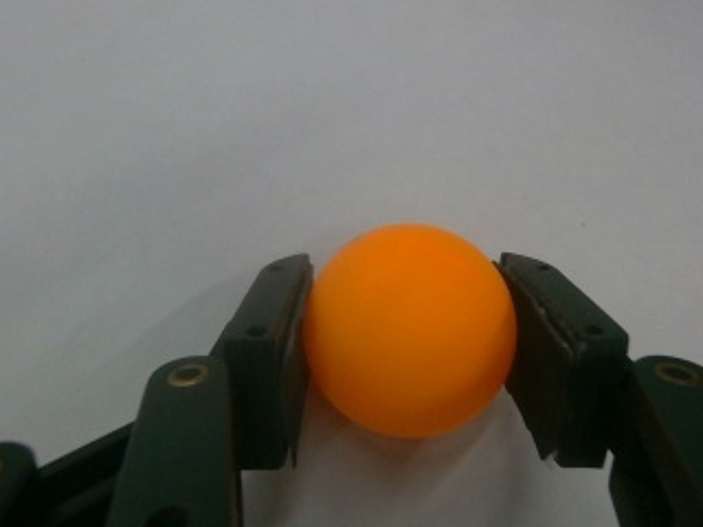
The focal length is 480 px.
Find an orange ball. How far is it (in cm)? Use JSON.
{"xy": [411, 317], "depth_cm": 6.8}
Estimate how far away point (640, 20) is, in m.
0.201
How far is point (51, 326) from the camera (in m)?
0.104
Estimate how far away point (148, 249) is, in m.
0.116
